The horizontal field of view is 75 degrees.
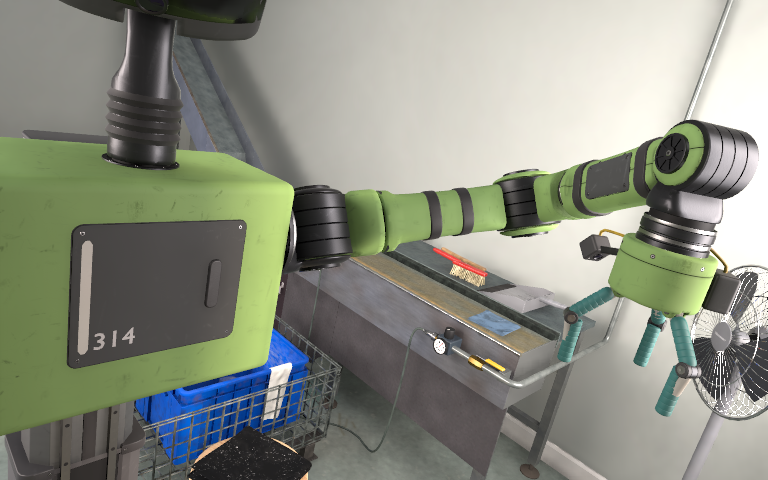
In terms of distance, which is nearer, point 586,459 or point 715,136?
point 715,136

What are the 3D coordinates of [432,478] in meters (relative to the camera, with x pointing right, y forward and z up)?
(0.196, 2.036, -0.962)

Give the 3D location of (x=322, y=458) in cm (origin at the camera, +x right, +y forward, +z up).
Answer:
(-24.6, 201.6, -87.3)

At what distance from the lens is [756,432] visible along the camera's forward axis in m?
1.732

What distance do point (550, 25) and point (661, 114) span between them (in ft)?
2.040

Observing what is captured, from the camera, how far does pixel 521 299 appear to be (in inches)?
80.46

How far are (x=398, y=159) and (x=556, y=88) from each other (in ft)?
3.133

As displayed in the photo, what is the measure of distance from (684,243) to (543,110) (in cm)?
189.7

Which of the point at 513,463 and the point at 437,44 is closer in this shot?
the point at 513,463

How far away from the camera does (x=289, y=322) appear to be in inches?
98.27

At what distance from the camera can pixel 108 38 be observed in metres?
3.904

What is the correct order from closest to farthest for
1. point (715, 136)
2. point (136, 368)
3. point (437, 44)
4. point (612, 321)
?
point (715, 136) < point (136, 368) < point (612, 321) < point (437, 44)

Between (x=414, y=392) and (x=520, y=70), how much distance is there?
1477 millimetres

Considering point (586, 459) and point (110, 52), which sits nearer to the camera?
point (586, 459)

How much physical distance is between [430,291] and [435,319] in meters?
0.172

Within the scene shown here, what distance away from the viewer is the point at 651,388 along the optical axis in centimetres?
196.0

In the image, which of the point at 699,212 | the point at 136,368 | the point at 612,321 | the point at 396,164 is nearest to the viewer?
the point at 699,212

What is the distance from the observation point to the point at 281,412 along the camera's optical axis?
1.970 m

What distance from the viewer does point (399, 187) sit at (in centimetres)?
283.1

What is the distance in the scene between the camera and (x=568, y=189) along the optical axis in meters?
0.619

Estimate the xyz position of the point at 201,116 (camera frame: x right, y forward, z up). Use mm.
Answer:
(-1079, 2985, 730)

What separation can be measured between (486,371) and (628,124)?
1.130 m

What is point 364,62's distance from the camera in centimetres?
297.1
